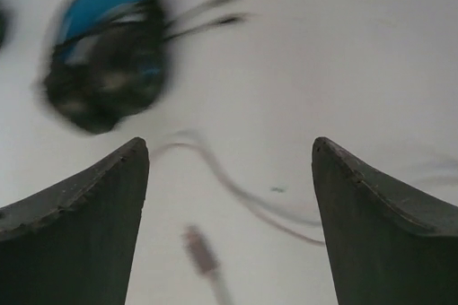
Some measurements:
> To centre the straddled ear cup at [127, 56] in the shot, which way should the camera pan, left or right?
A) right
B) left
B)
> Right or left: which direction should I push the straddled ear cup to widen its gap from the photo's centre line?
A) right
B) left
B)
